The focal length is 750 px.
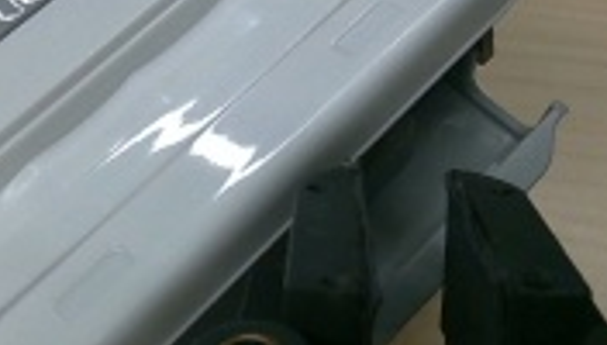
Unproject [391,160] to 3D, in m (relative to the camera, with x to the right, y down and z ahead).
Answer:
(0.018, -0.002, 0.155)

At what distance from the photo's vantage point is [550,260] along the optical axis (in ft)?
0.263

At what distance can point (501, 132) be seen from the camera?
161 mm

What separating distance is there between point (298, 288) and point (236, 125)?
38 millimetres

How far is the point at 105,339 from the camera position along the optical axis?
0.090 meters

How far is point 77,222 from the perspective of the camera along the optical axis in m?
0.104

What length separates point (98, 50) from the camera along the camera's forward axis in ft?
0.524

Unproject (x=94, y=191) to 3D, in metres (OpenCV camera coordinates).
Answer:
(-0.030, 0.003, 0.109)

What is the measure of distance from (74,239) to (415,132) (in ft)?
0.270

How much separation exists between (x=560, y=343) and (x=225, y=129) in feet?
0.182

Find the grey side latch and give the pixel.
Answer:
[436,188]

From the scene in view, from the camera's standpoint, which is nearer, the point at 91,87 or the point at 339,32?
the point at 339,32

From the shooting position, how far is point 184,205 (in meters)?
0.099

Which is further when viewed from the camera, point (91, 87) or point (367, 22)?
point (91, 87)

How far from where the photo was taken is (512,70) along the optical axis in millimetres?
265

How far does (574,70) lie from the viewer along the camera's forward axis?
0.848ft
